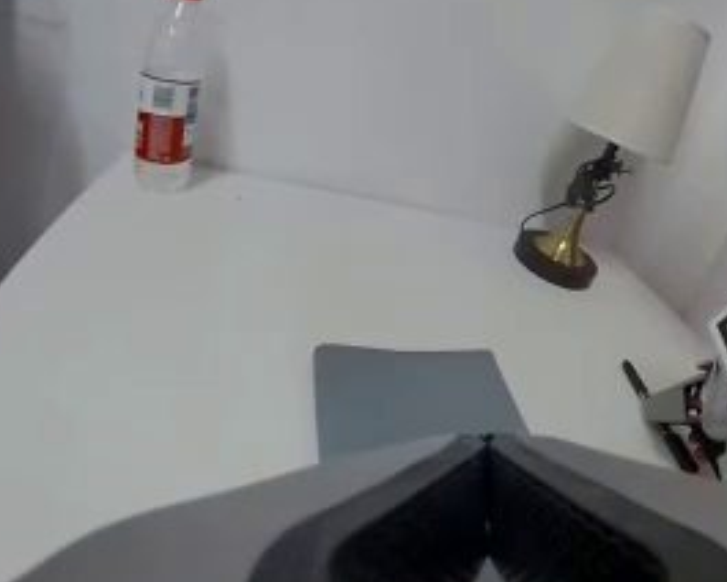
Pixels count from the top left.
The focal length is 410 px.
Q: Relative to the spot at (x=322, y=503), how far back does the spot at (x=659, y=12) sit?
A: 9.7 in.
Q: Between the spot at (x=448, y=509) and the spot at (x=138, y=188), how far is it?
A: 19.8 in.
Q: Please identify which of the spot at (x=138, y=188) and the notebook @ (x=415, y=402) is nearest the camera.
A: The notebook @ (x=415, y=402).
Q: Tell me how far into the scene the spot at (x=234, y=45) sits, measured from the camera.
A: 18.5 in.
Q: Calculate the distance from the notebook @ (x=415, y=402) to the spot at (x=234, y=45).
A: 18.2 in.
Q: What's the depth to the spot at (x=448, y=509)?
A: 3.4 in.
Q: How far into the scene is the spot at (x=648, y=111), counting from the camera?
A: 14.6 in.
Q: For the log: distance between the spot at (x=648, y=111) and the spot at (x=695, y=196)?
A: 13.9 in.
